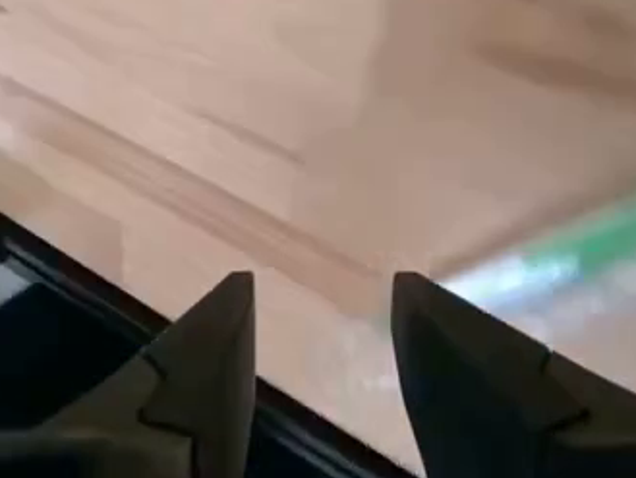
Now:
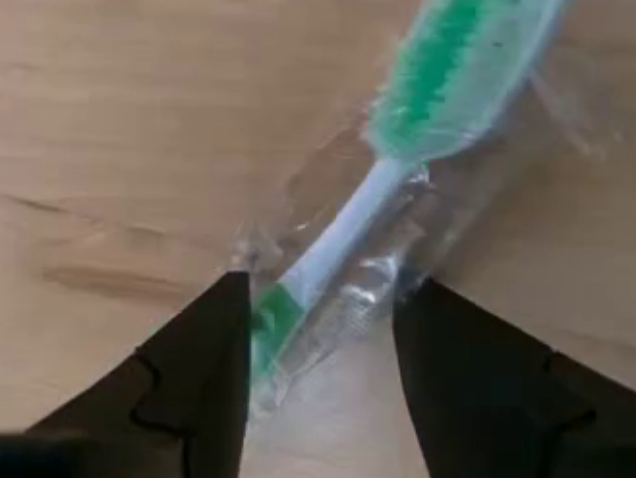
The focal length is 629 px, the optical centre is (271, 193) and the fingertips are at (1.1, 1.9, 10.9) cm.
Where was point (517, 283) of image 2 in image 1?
out of view
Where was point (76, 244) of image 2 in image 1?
[526, 25]
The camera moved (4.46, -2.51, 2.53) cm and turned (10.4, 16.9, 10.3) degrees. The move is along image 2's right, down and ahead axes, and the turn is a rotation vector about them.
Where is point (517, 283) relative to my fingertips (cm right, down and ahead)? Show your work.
In image 1: out of view, so can't triangulate
Depth ≈ 10.1 cm
Right of the camera = (x - centre x) × depth / focal length = (517 - 271) × 10.1 / 629 = 4.0 cm
Down from the camera = (y - centre y) × depth / focal length = (283 - 193) × 10.1 / 629 = 1.4 cm
From the fingertips = (right, down, depth) - fingertips = (4.0, 1.4, 10.1) - (1.1, 1.9, 10.9) = (2.9, -0.5, -0.8) cm
Between the fingers? maybe
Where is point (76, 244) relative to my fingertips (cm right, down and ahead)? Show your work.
In image 1: (526, 25)
Lens distortion: small
Corrected for the turn = (526, 25) rotated by (-10.4, -16.9, -10.3) degrees = (303, 127)
Shift in x = 303 - 76 = 227 px
Pixels from centre = 303 - 271 = 32 px
Depth = (focal length × move right - pixels from centre × move ahead) / shift = (629 × 4.46 - 32 × 2.53) / 227 = (2805.34 - 80.96) / 227 = 2724.38 / 227 = 12.0 cm
Right of the camera = (x - centre x) × depth / focal length = (76 - 271) × 12.0 / 629 = -3.7 cm
Down from the camera = (y - centre y) × depth / focal length = (244 - 193) × 12.0 / 629 = 1.0 cm
From the fingertips = (right, down, depth) - fingertips = (-3.7, 1.0, 12.0) - (1.1, 1.9, 10.9) = (-4.8, -0.9, 1.1) cm
Between the fingers? maybe
